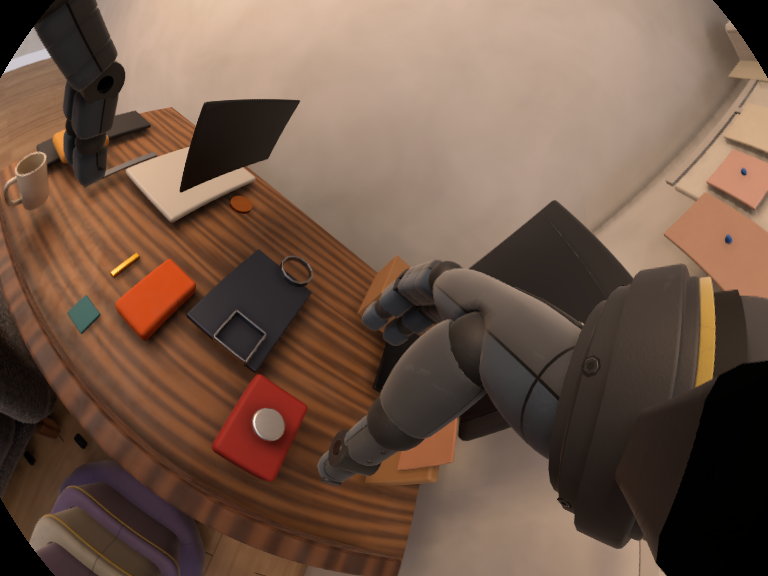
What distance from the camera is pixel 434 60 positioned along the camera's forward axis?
58.2 centimetres

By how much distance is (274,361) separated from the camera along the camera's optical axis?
429 millimetres

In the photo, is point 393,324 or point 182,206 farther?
point 182,206

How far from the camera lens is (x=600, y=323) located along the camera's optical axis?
3.8 cm

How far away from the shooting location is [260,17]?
530 mm

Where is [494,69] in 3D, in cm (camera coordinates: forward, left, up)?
(55.3, -33.4, 66.0)

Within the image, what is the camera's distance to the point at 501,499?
17.57 inches

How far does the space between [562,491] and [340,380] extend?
1.642ft

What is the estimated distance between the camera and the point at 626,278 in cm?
24.0

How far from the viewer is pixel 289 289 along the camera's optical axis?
503 millimetres

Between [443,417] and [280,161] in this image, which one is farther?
[280,161]

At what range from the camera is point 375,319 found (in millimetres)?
173

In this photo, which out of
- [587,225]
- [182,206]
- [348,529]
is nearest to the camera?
[348,529]

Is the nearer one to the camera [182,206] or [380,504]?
[380,504]

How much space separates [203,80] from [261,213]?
34.11 inches

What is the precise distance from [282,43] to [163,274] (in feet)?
2.928

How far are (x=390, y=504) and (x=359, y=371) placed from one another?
28.9cm

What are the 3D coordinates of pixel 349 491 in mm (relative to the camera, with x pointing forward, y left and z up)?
(361, 60, -354)

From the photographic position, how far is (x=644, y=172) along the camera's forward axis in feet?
1.801

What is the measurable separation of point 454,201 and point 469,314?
0.851 m

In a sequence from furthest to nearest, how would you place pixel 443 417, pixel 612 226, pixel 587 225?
pixel 587 225
pixel 612 226
pixel 443 417

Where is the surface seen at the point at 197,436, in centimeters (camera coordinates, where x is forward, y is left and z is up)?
(27.0, 26.9, -21.4)

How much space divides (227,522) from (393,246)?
3.121 ft
